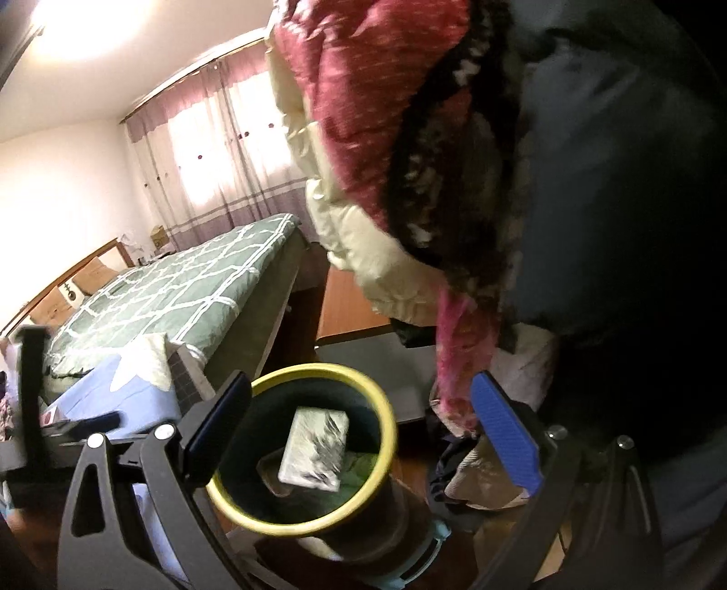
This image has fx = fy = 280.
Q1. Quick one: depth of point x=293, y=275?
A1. 181.4 centimeters

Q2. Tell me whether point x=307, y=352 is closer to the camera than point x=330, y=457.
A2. no

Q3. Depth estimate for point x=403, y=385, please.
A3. 70.2 centimeters

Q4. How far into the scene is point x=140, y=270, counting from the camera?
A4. 210.9 centimeters

